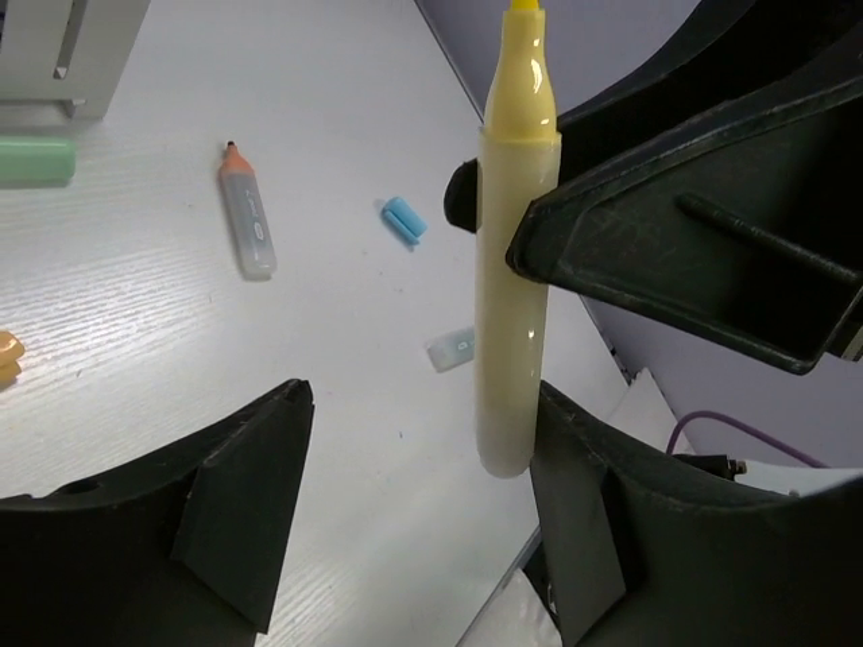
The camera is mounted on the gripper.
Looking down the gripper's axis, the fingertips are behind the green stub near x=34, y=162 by sixteen centimetres.
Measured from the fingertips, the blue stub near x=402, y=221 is thirty-four centimetres away.
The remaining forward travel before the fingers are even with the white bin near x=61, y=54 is twenty centimetres.
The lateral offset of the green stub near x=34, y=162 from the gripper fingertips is twenty centimetres left.
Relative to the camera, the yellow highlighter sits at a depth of eleven centimetres.
